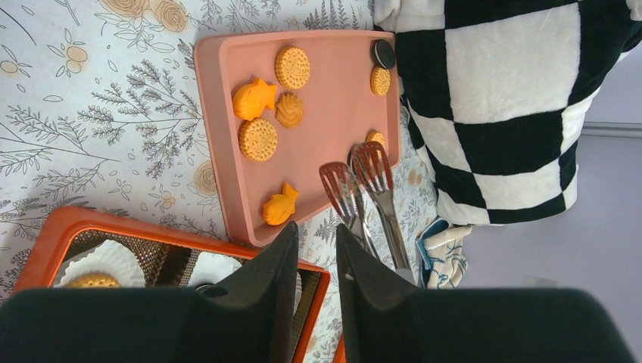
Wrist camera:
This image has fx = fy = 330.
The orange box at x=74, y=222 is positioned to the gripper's left.
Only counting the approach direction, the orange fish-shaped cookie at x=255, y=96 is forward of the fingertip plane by 20.7 centimeters.
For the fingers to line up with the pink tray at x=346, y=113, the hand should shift 3.7 centimeters right.
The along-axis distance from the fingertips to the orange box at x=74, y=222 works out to 4.3 centimeters.
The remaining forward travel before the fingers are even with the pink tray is 31.3 centimeters.
